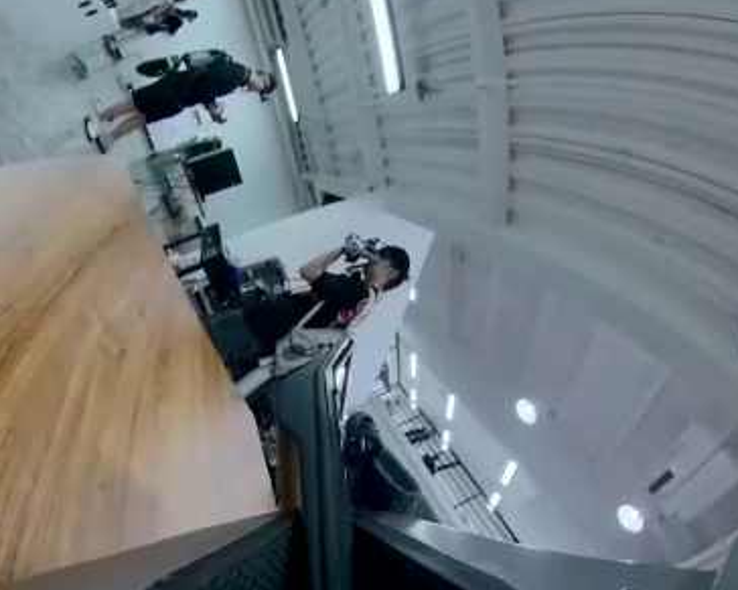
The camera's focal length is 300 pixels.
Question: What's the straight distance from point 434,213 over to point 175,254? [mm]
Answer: It comes to 2262mm.

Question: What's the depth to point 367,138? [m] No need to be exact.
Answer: Looks like 3.71m.

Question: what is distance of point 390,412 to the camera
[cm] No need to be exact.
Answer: 670cm.

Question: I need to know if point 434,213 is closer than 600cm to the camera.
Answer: yes

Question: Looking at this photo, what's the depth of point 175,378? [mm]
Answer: I'd estimate 468mm.

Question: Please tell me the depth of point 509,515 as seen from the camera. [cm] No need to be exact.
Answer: 486cm from the camera.

